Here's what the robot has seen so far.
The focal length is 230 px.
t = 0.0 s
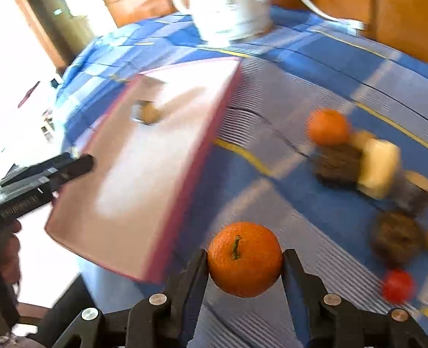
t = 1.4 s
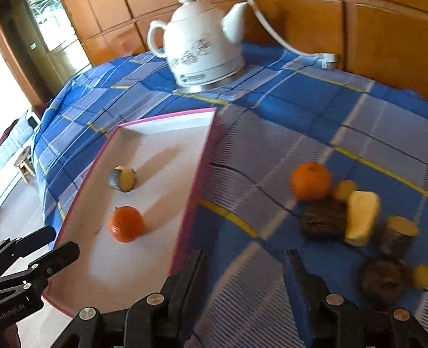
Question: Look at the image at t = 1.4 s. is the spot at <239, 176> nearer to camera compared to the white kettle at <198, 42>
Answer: Yes.

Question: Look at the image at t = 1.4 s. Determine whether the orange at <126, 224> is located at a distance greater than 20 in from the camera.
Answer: No.

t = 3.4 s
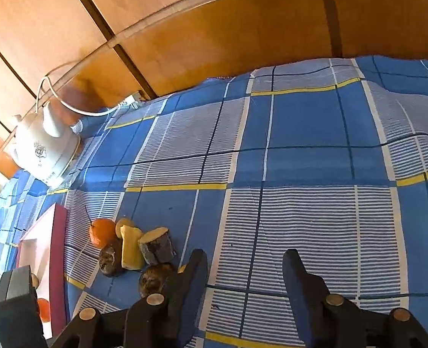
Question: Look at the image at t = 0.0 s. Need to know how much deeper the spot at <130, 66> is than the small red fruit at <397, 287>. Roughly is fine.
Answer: 15 in.

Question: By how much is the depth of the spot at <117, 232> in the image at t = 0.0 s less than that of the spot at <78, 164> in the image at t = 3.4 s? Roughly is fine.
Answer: 9 in.

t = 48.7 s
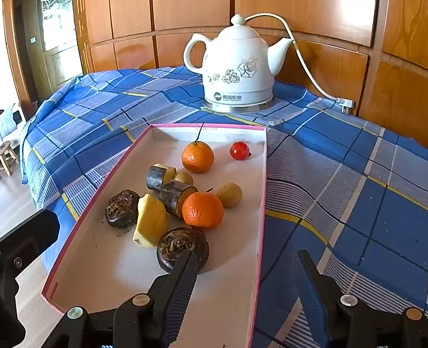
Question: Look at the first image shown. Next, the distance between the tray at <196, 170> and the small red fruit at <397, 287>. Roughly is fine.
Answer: 8 in.

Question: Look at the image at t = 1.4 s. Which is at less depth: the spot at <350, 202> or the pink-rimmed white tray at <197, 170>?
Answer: The spot at <350, 202>.

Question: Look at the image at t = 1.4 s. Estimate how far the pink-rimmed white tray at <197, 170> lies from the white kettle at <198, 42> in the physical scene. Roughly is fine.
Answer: 10 in.

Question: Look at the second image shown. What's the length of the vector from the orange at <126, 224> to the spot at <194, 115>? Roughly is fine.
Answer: 7 in.

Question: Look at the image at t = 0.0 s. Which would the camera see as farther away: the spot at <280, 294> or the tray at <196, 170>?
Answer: The tray at <196, 170>.

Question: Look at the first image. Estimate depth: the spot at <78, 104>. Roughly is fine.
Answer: 20 in.

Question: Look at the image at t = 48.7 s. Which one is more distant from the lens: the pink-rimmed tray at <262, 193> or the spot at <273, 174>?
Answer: The spot at <273, 174>.

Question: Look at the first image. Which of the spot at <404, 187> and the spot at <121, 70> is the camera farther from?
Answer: The spot at <121, 70>.

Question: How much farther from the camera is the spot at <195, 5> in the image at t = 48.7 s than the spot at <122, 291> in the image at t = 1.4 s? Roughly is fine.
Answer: 15 in.

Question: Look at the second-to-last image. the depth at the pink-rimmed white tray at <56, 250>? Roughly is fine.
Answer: 12 in.

